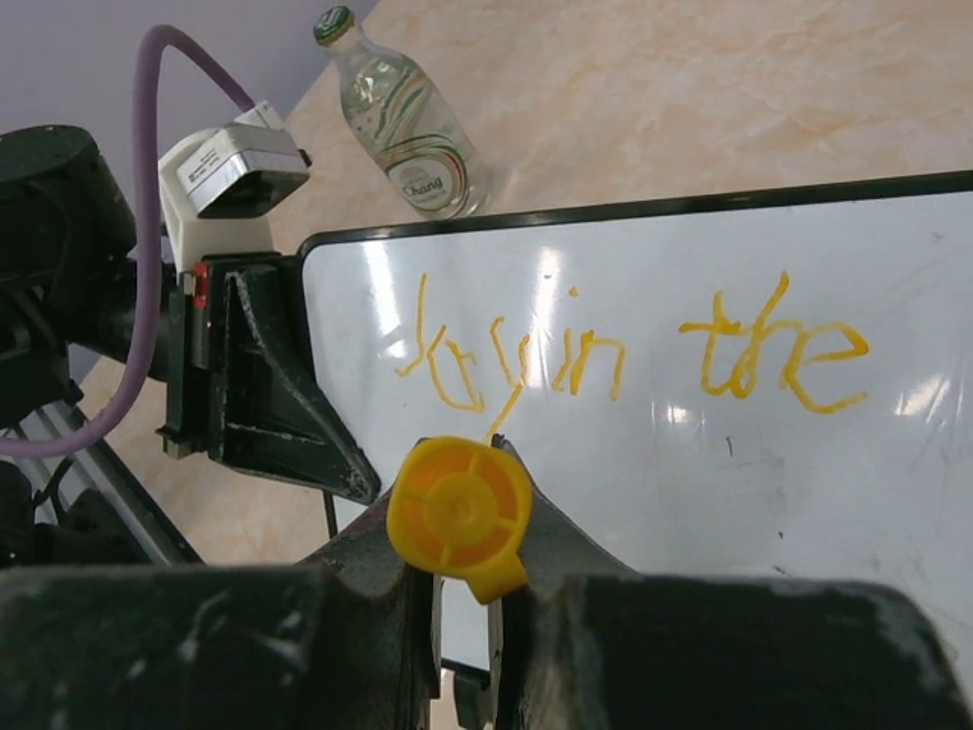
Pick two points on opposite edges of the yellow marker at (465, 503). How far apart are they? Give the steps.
Real size ≈ 1.7 cm
Edges: (451, 575), (478, 444)
Apparent size = √((478 - 451)² + (575 - 444)²) = 134 px
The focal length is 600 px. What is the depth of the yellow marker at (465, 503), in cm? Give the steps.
Distance = focal length × real size / apparent size = 600 × 1.7 / 134 = 7.6 cm
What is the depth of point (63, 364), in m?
0.309
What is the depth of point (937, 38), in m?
0.361
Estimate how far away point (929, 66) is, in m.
0.355
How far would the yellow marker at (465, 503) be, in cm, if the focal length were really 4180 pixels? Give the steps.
Distance = focal length × real size / apparent size = 4180 × 1.7 / 134 = 53.0 cm
